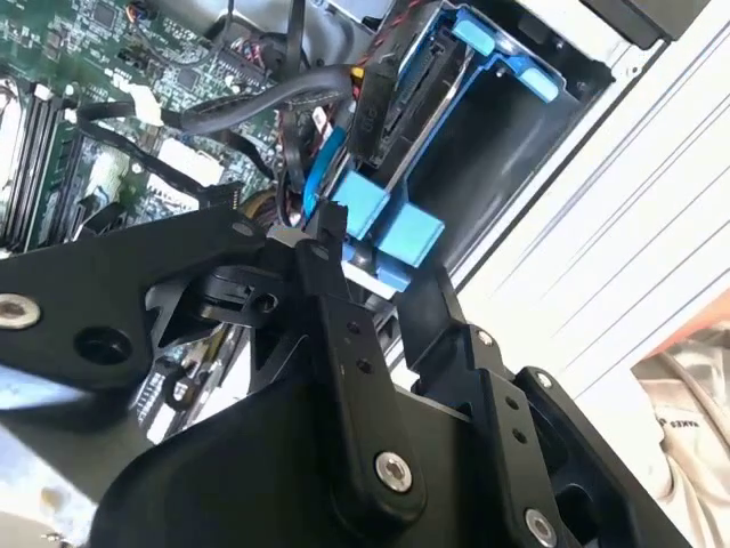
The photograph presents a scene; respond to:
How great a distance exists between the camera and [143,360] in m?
0.06

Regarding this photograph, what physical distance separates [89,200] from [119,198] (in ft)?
0.07

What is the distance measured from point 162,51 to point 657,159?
0.37 m

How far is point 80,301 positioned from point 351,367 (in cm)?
4.4

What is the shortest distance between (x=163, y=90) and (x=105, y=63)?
0.04 m

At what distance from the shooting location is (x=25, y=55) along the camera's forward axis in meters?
0.30

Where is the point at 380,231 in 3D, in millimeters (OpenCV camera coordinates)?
(8, -20, 216)

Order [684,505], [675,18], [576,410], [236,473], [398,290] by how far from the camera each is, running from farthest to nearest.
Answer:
[684,505] → [398,290] → [675,18] → [576,410] → [236,473]

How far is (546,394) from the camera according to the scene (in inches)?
4.22

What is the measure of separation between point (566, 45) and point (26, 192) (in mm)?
365

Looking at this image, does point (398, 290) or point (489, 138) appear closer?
point (398, 290)

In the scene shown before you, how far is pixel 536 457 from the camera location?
0.08 metres

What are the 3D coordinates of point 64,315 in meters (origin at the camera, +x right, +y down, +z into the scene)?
(-0.043, 0.006, 0.063)

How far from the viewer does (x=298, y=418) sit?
0.242 feet

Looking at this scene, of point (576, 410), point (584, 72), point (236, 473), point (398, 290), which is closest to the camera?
point (236, 473)

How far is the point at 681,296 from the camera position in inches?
16.10

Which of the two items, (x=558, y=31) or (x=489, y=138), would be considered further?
(x=489, y=138)

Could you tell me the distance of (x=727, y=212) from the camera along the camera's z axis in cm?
36.6

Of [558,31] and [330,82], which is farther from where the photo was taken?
[558,31]

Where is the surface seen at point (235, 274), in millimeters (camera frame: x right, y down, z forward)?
(-29, 0, 102)

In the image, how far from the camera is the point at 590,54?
0.16m

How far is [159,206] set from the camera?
0.35 m

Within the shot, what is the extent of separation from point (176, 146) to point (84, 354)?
0.950ft
